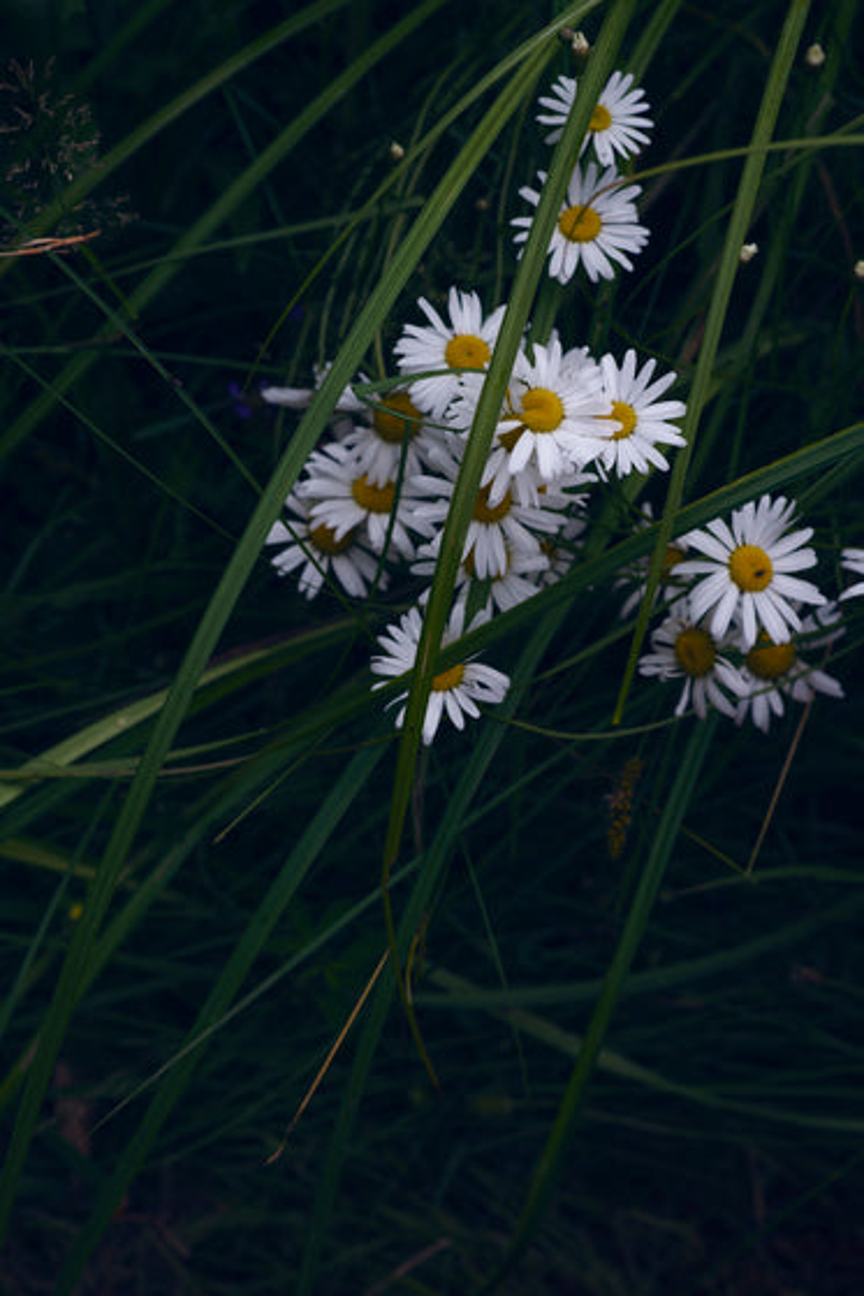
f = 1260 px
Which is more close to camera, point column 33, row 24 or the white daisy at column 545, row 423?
The white daisy at column 545, row 423.

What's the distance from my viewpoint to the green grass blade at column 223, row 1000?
377mm.

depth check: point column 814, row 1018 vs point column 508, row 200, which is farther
Point column 814, row 1018.

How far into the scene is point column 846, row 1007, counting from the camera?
491mm.

